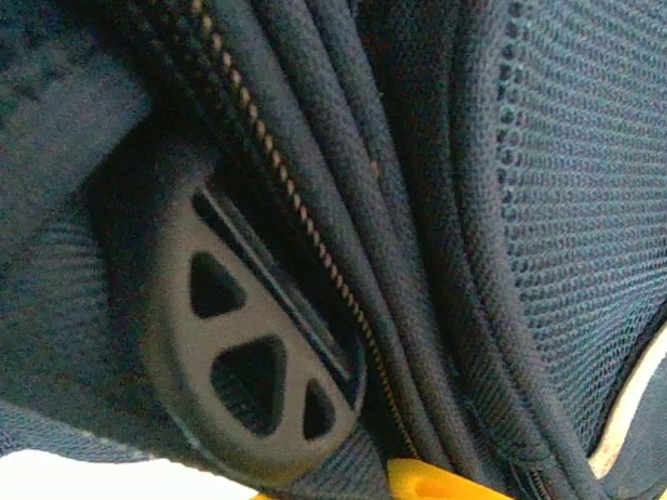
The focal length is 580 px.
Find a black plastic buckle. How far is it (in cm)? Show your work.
Pixel: (249, 371)
Endpoints: (129, 203), (326, 456)
Size in the image = √((326 - 129)² + (456 - 203)²) = 321 px
Real size ≈ 3.2 cm
Distance = focal length × real size / size in the image = 580 × 3.2 / 321 = 5.8 cm
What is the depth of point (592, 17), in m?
0.089
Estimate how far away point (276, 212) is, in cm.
6.4
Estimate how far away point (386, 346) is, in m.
0.077
